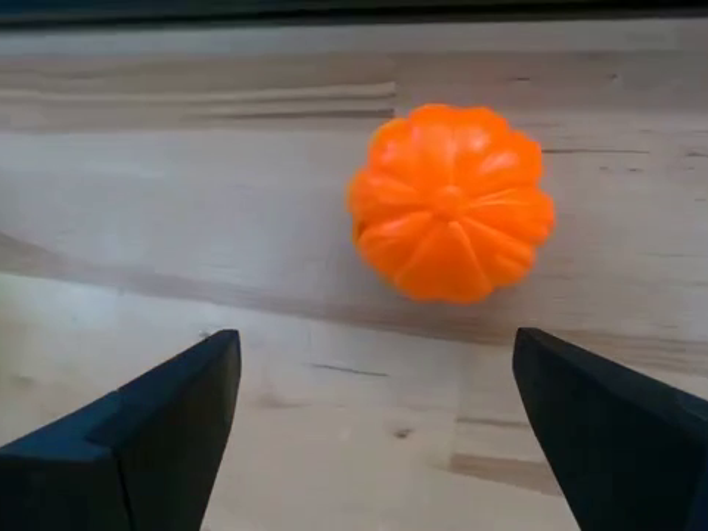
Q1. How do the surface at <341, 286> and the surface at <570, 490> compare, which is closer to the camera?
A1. The surface at <570, 490>

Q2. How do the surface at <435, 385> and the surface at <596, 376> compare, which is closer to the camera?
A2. The surface at <596, 376>

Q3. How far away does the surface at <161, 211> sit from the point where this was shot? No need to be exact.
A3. Approx. 17 centimeters

